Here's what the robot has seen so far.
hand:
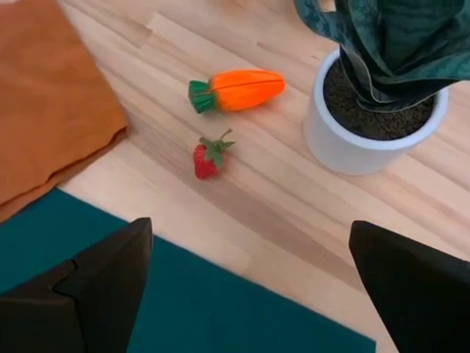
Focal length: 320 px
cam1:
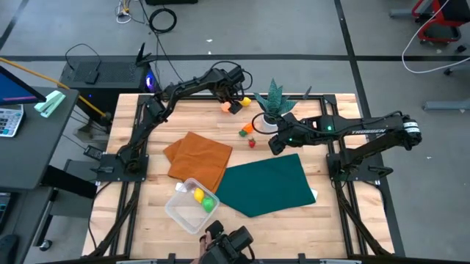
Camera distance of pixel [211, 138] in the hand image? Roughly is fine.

325 mm

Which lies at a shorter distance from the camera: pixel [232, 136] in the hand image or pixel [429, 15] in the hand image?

pixel [429, 15] in the hand image

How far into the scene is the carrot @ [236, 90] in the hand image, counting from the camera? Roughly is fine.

301 mm

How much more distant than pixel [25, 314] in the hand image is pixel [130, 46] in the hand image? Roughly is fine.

319 mm

